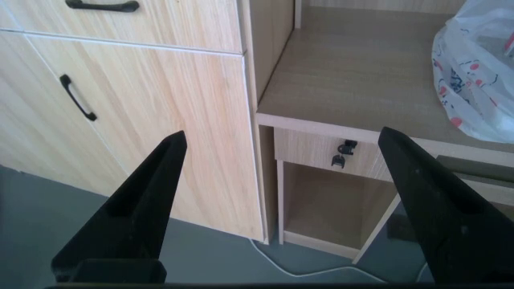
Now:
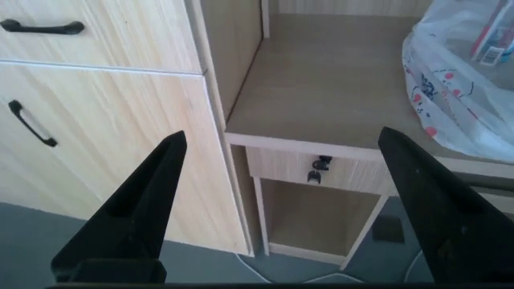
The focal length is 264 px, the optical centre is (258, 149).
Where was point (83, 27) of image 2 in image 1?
[138, 6]
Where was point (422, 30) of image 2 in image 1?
[455, 24]
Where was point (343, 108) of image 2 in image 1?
[370, 97]
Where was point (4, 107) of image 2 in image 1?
[55, 81]
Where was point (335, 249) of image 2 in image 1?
[349, 241]
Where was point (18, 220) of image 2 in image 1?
[48, 193]
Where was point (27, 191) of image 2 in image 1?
[61, 165]
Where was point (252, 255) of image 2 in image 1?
[267, 242]
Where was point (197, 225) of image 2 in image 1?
[217, 208]
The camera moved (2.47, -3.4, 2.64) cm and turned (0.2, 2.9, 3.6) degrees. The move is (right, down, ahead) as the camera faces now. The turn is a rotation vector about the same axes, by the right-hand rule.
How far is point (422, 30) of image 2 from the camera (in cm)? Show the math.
Match in image 1: (455, 24)
Lens distortion: small
With the camera's turn undone = (455, 24) rotated by (-0.2, -2.9, -3.6) degrees = (427, 18)
Shift in y = 18 - 30 = -12 px
Pixels from centre = 18 - 149 = -131 px
Depth = (focal length · move down - pixels from centre · move ahead) / shift = (264 · (-3.4) - (-131) · 2.64) / (-12) = (-897.6 - (-345.84)) / (-12) = -551.76 / (-12) = 46.0 cm
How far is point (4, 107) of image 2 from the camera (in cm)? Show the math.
Match in image 1: (55, 81)
Lens distortion: small
With the camera's turn undone = (55, 81) rotated by (-0.2, -2.9, -3.6) degrees = (29, 93)
Shift in x = 29 - 4 = 25 px
Pixels from centre = 29 - 258 = -229 px
Depth = (focal length · move right - pixels from centre · move ahead) / shift = (264 · 2.47 - (-229) · 2.64) / 25 = (652.08 - (-604.56)) / 25 = 1256.64 / 25 = 50.3 cm
